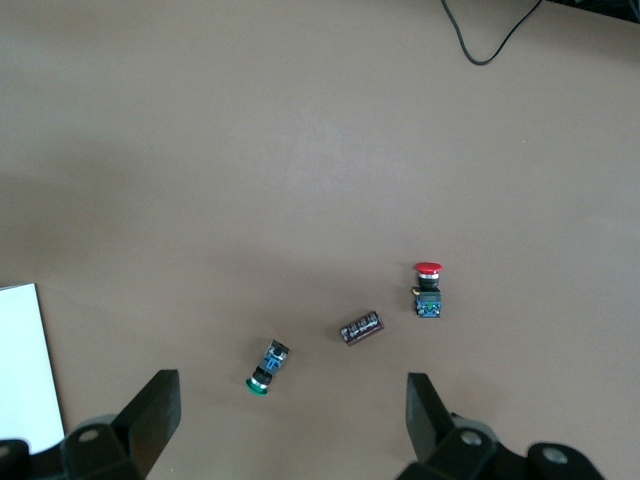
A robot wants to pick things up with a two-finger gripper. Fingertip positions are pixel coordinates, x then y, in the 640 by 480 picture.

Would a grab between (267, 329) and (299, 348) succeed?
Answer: No

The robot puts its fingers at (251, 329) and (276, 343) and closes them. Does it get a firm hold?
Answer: No

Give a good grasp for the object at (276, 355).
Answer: [[255, 356], [281, 373]]

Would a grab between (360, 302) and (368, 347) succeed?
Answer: Yes

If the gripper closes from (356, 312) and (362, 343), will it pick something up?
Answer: Yes

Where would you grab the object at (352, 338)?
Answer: [[354, 313], [369, 339]]

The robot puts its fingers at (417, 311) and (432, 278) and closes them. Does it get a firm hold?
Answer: No

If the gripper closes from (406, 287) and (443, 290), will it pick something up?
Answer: Yes

